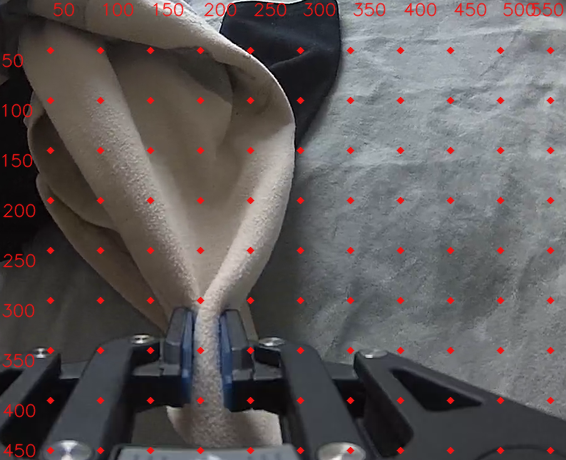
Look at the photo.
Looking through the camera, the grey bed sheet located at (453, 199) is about 0.221 m away.
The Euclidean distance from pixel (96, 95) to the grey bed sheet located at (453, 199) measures 0.169 m.
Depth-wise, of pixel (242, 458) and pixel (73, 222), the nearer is pixel (242, 458).
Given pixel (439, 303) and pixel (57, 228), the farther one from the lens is pixel (57, 228).
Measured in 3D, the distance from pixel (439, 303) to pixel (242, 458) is 0.156 m.
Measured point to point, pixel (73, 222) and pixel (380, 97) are 0.190 m apart.
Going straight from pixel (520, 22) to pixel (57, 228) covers 0.352 m.
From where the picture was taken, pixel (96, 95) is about 0.150 m away.
